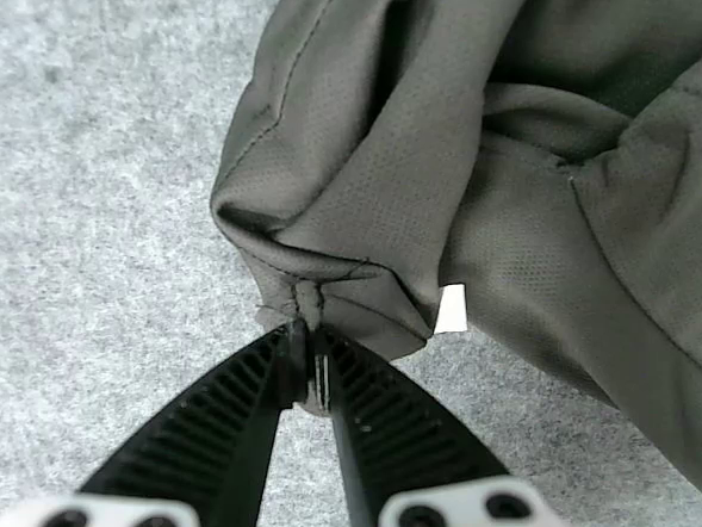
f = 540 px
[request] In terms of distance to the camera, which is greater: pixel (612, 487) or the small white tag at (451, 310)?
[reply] pixel (612, 487)
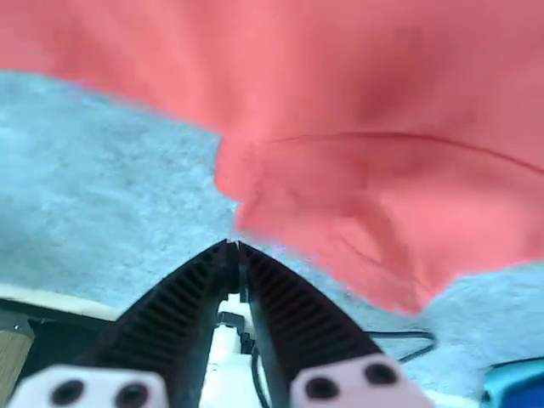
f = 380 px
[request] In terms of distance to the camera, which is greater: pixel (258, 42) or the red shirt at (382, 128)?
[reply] red shirt at (382, 128)
